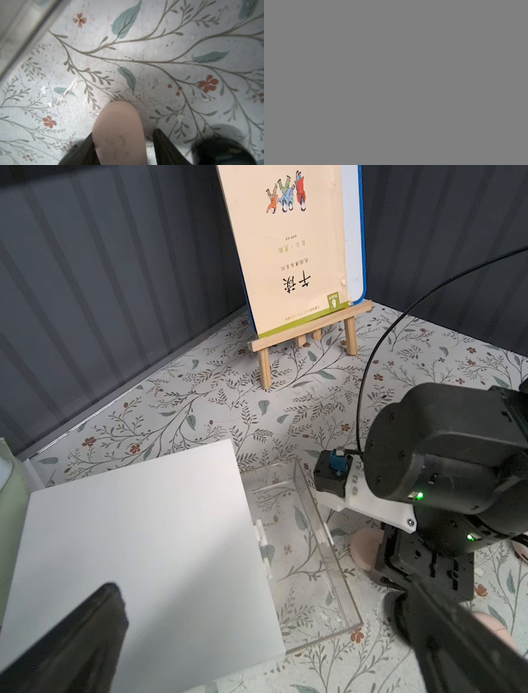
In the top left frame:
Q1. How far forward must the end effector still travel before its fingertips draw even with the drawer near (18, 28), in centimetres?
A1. 3.0 centimetres.

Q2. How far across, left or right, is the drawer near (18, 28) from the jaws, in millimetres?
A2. 99 millimetres to the left.

